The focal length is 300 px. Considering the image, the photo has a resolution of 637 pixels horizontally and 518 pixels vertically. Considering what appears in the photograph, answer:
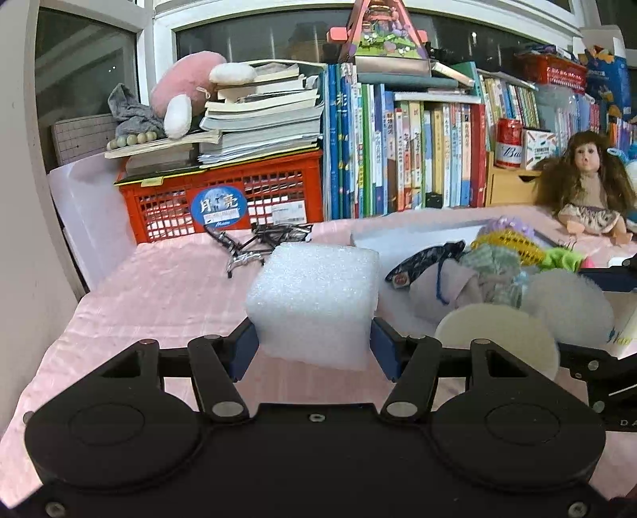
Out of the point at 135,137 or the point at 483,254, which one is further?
the point at 135,137

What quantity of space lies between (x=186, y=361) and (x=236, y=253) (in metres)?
0.334

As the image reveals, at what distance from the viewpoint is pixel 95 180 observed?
1.299ft

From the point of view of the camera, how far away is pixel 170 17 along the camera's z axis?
1.679ft

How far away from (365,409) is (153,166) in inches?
21.40

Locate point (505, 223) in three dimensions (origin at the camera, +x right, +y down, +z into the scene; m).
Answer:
(0.273, -0.041, 0.369)

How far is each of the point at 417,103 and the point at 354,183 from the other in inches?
8.32

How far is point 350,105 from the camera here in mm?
475

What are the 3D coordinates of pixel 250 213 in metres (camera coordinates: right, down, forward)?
(-0.119, -0.067, 0.520)

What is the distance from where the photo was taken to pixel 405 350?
102 mm

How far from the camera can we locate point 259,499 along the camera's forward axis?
3.5 cm

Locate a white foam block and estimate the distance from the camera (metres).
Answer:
(314,295), 0.137 metres

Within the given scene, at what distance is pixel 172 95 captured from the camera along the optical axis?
40.7 centimetres

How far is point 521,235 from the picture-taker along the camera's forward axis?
0.293 meters

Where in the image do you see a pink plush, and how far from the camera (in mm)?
(184, 81), 406 mm

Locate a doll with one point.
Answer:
[589, 184]

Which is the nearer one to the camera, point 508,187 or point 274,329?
point 274,329

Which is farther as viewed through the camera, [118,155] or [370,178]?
[370,178]

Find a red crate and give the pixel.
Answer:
[223,194]

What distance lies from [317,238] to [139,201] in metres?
0.345

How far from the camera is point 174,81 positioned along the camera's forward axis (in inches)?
15.84

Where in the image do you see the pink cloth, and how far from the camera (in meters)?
(158, 287), 0.381 meters
